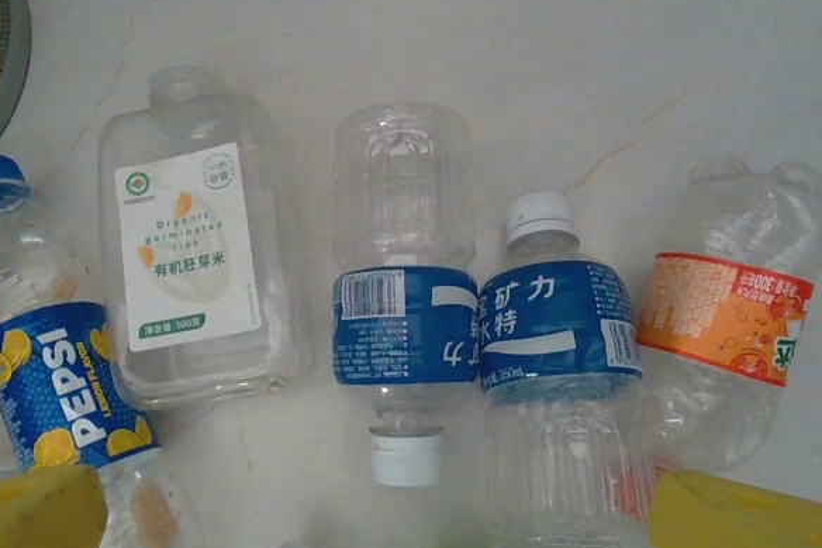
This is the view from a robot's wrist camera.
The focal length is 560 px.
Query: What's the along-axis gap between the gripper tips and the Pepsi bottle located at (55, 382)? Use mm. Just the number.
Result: 125
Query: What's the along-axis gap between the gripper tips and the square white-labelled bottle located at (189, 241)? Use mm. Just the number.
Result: 160
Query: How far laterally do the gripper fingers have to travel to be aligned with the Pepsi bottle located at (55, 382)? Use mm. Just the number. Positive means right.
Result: -138
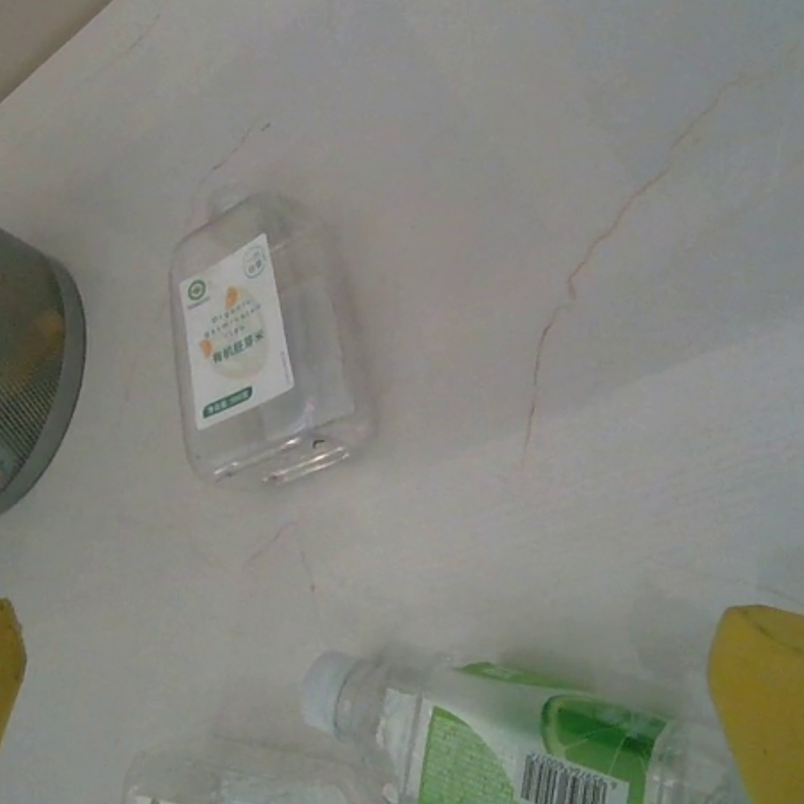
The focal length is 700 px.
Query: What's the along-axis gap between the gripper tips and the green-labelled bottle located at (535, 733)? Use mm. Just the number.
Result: 84
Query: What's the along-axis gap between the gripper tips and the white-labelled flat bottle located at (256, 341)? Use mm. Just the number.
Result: 240
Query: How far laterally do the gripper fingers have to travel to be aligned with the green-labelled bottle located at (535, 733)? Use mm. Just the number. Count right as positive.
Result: 57
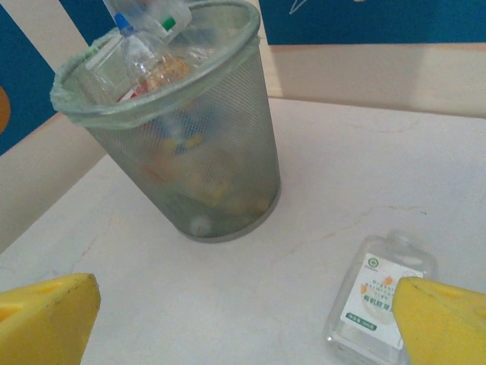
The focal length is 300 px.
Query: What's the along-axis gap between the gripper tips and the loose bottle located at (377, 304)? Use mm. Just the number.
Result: 153
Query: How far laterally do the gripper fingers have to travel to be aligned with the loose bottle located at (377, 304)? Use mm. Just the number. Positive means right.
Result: 140
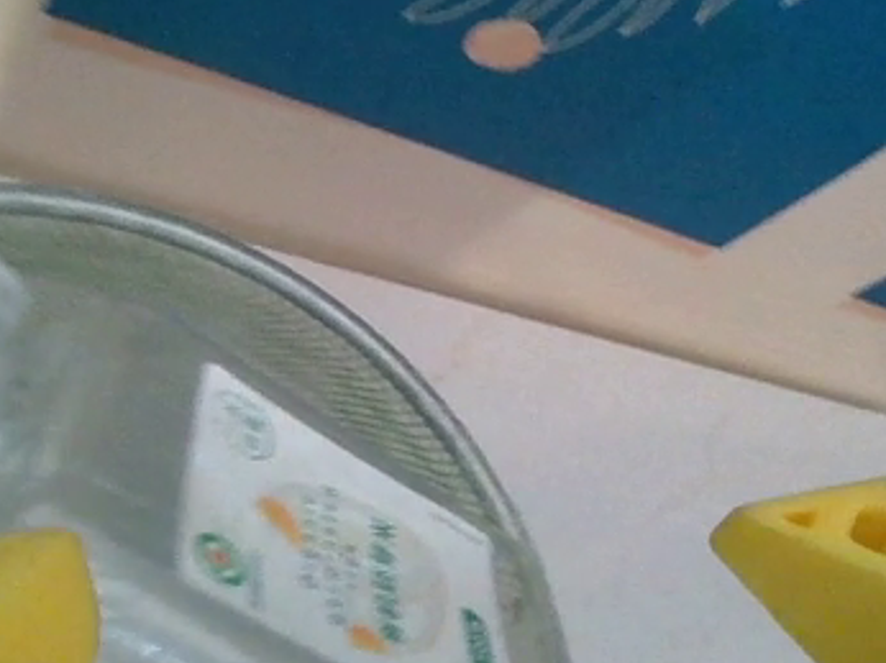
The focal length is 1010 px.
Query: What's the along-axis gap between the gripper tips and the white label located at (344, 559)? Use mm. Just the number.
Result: 83
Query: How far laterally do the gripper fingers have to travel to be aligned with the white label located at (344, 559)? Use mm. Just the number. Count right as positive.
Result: -29
